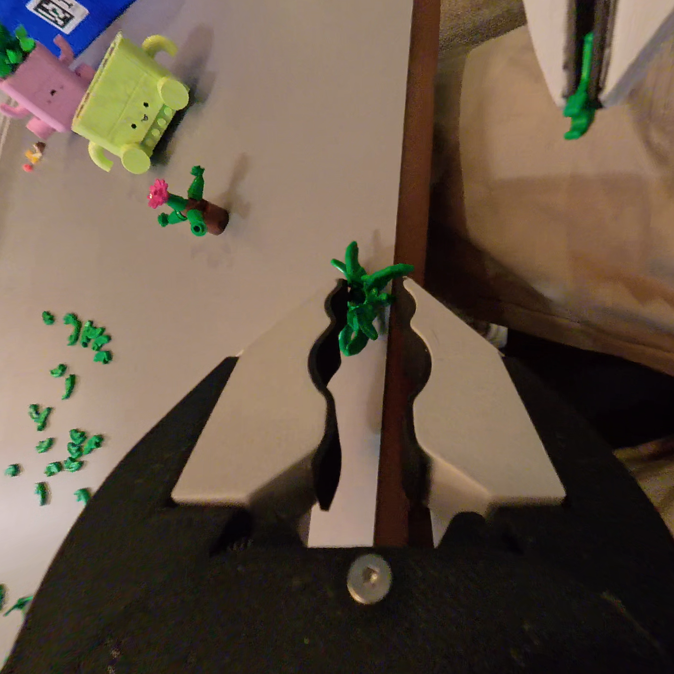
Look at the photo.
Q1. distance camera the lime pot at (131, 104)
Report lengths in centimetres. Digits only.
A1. 24.3

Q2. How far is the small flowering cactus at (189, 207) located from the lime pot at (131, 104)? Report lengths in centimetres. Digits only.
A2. 9.9

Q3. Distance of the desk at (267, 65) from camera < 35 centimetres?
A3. yes

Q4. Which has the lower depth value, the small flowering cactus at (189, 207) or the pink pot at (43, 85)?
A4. small flowering cactus

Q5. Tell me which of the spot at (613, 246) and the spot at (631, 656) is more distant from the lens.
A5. spot at (613, 246)

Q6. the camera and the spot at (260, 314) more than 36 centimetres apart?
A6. no

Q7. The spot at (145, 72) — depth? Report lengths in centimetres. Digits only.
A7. 23.5

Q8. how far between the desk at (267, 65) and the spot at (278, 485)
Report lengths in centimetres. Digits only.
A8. 23.8

